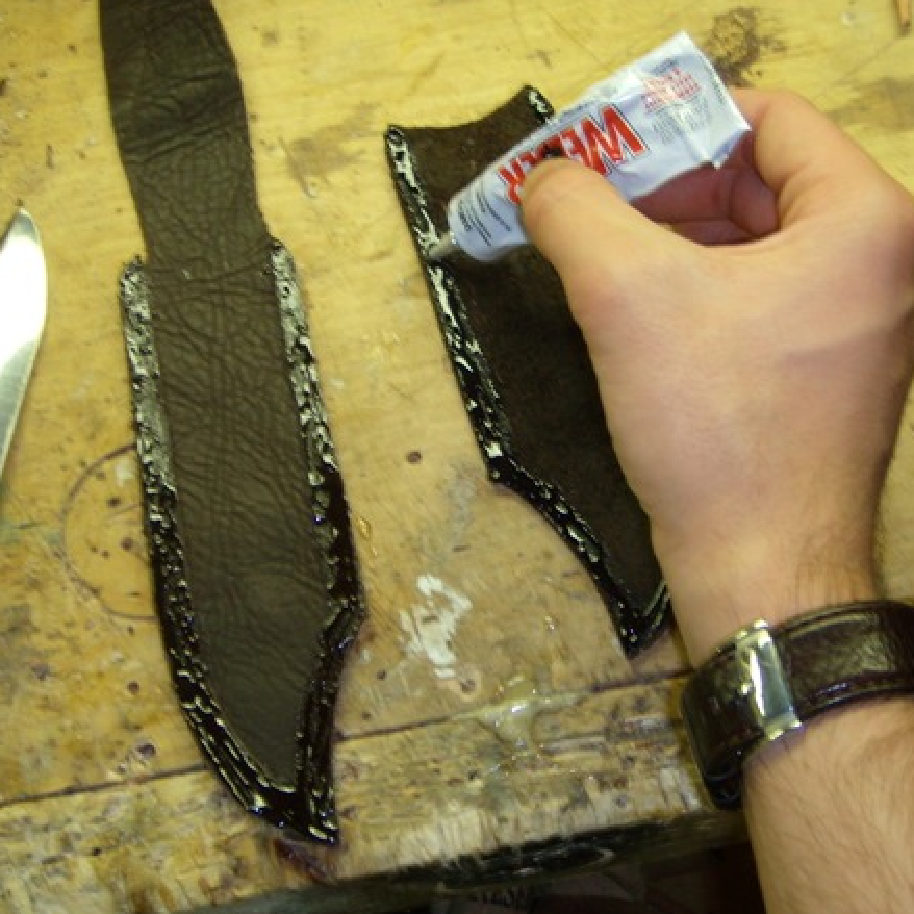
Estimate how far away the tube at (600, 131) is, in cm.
50.6
